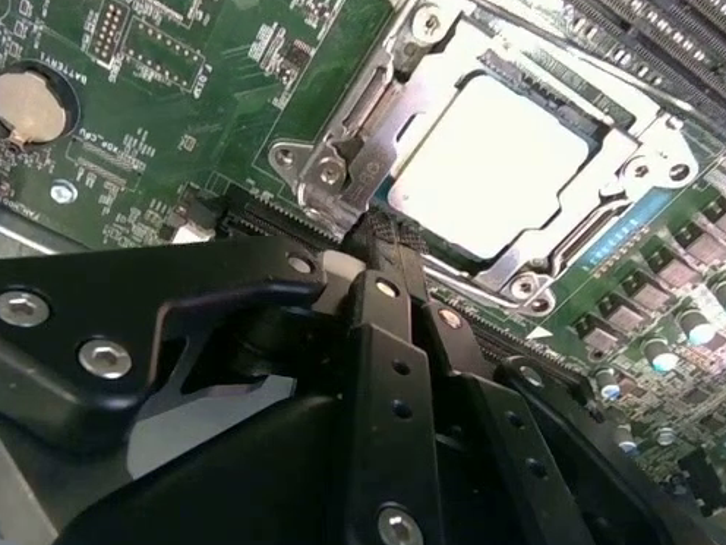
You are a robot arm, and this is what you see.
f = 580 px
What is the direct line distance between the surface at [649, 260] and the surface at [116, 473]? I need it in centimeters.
16.3 centimeters
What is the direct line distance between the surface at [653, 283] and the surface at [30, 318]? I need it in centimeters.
16.9 centimeters
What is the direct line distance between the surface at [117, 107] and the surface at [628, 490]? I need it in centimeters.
15.1 centimeters
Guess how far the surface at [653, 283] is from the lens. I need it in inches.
7.0 inches
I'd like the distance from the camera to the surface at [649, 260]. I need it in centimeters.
17.9 centimeters
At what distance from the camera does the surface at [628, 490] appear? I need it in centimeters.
9.6 centimeters
